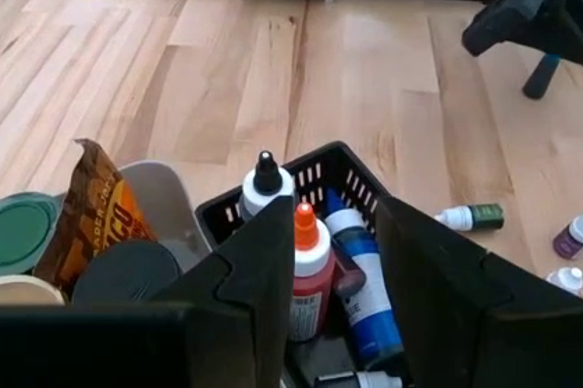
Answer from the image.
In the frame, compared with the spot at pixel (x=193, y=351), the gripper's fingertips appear higher.
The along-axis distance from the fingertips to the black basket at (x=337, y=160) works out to 198 millimeters.
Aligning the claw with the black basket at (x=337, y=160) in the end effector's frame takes 17 millimeters right and 66 millimeters down.
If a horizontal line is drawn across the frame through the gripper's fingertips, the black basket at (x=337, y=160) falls above it.
